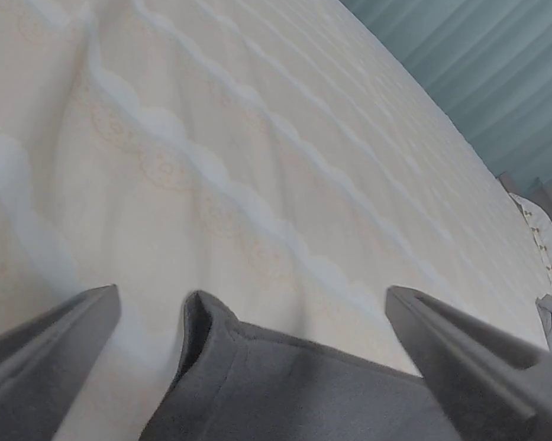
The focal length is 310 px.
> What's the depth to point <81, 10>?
Estimated at 12.2 cm.
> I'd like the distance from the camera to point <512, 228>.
78.3 cm or so.
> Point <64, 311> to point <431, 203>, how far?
Roughly 35.5 cm in a straight line.
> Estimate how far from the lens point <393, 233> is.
That's 23.5 cm.
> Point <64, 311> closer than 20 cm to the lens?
Yes
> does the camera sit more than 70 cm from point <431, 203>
No
